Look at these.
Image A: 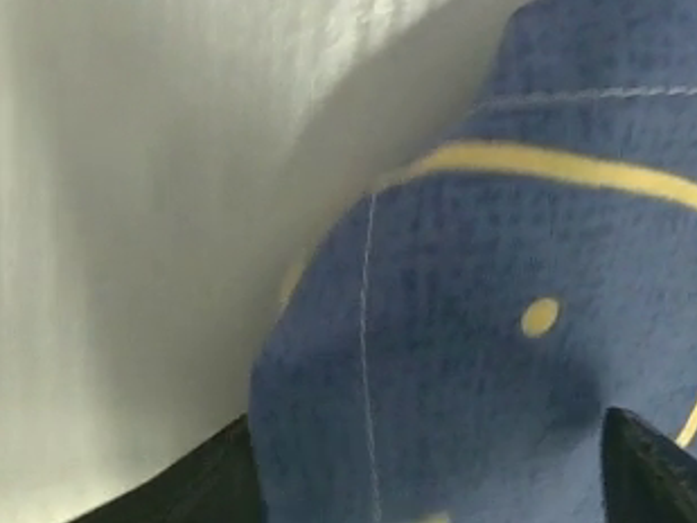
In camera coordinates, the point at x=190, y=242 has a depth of 0.130m.
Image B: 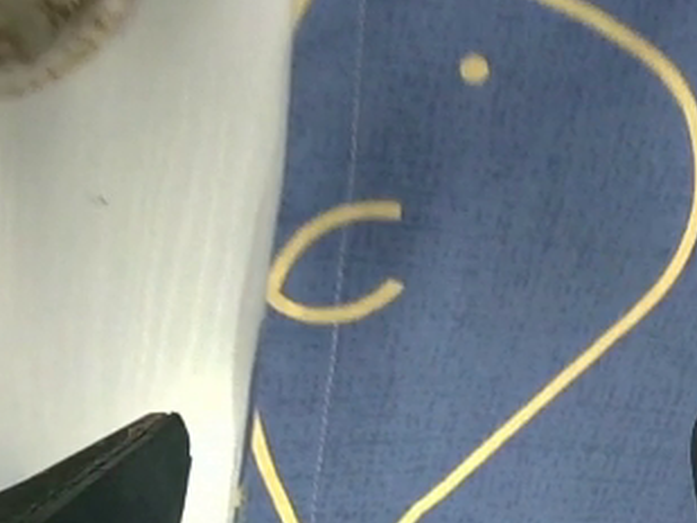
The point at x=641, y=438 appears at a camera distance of 0.245m.
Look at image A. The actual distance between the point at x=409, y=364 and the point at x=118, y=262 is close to 0.050m.
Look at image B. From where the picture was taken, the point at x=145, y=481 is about 0.131m away.
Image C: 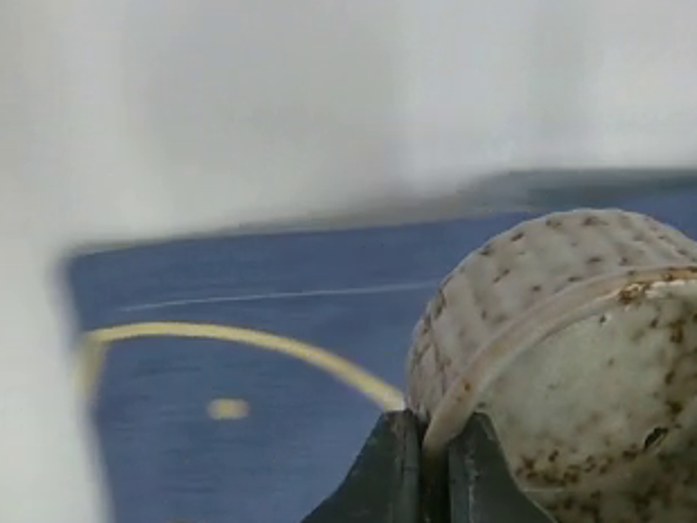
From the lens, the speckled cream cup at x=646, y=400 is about 0.160m away.
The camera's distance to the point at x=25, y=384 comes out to 0.270m.
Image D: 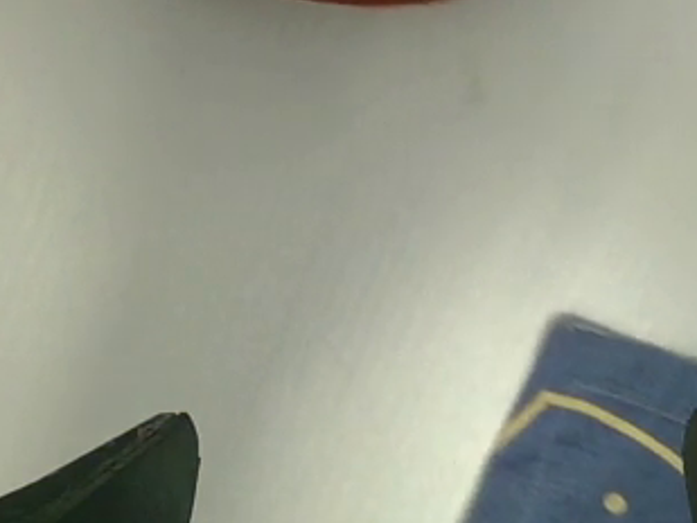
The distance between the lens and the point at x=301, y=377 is 0.267m.
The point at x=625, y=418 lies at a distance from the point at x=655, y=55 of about 0.113m.
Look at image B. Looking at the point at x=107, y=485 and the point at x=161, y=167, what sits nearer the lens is the point at x=107, y=485.
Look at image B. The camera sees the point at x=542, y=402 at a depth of 0.239m.
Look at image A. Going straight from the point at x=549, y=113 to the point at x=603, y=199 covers 0.020m.
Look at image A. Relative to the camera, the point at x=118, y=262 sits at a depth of 0.128m.
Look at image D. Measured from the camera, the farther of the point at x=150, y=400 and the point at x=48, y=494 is the point at x=150, y=400.
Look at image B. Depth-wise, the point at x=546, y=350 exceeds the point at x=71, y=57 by 0.057m.
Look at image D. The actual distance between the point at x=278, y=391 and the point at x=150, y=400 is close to 0.038m.
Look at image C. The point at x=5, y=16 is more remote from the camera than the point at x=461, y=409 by 0.125m.
